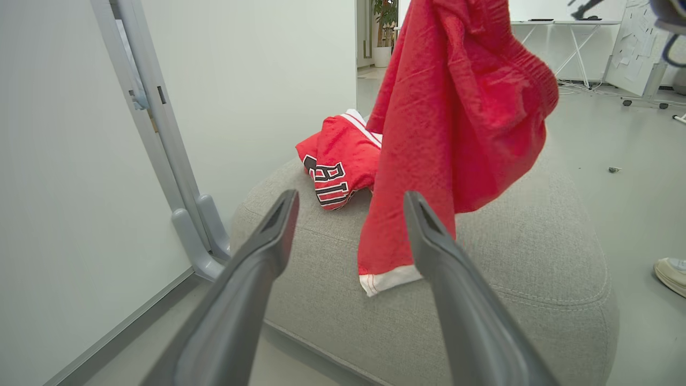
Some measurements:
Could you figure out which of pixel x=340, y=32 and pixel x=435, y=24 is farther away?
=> Pixel x=340, y=32
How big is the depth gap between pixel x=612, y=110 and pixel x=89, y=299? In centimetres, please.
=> 167.8 cm
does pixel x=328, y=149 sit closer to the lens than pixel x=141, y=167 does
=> Yes
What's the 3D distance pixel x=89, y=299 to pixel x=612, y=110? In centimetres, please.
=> 333.7 cm
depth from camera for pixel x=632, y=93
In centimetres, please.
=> 229.6 cm
